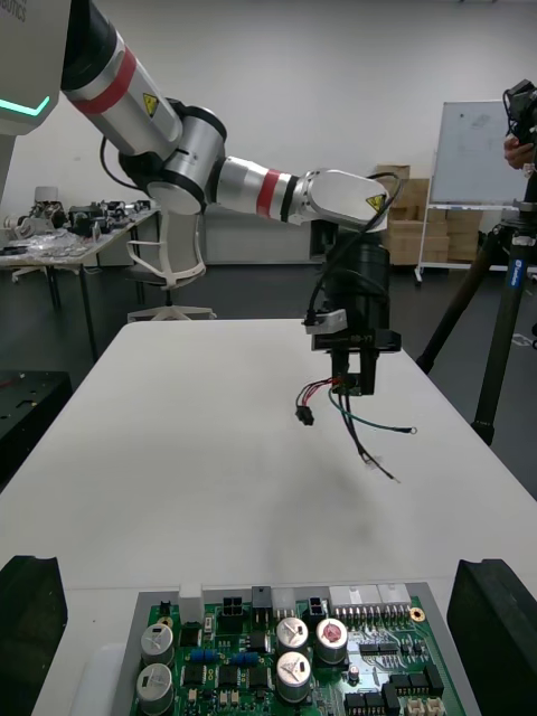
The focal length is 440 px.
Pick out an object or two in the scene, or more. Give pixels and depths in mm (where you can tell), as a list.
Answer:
- board (291,660): 233 mm
- harness (352,416)
- plug (303,416)

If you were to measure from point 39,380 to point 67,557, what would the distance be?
190.8 cm

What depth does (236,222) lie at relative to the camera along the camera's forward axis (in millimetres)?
4880

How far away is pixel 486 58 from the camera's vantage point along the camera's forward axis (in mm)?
4271

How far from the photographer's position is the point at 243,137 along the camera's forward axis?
439.9 centimetres

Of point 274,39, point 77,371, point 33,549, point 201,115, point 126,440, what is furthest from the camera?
point 274,39

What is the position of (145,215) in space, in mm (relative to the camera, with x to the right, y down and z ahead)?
(-1082, -1340, 4078)

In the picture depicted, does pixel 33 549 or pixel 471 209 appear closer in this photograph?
pixel 33 549

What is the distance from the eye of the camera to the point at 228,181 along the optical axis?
1.967 feet

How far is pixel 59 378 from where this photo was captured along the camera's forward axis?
219.4cm

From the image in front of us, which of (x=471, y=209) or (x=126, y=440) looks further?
(x=471, y=209)

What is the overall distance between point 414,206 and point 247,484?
4.607 meters

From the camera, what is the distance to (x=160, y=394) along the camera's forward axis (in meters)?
0.847

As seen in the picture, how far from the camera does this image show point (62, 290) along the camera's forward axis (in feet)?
14.420

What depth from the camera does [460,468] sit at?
63.4cm

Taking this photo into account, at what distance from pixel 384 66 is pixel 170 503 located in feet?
16.283

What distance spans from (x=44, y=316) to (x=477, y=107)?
422.4 cm

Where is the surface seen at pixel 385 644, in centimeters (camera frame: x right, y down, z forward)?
(7.1, 16.6, 25.3)
